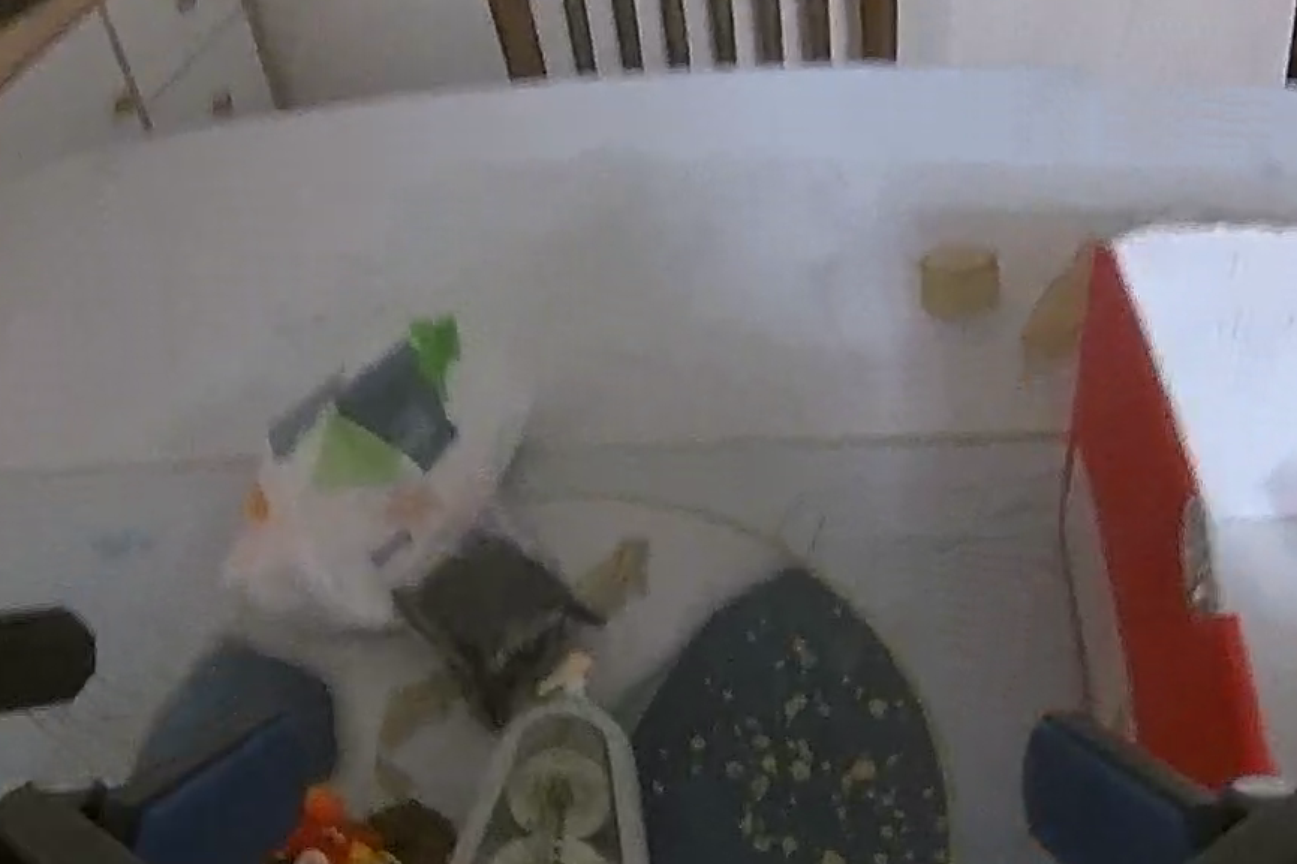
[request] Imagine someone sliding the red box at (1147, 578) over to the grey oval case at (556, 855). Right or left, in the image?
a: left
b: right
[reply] a
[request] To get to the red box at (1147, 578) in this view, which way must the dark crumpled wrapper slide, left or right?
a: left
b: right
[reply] b
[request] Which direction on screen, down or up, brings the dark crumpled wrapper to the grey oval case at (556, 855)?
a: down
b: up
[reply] a
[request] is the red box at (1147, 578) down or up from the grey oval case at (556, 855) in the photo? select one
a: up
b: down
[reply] a
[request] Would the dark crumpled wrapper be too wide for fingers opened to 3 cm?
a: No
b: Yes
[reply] b
